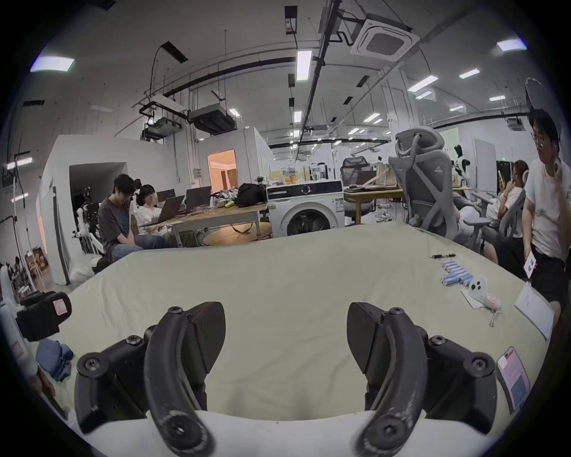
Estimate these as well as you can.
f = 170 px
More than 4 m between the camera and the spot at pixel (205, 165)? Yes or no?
yes
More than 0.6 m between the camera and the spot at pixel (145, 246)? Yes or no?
yes
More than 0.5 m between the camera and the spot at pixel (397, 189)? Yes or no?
yes
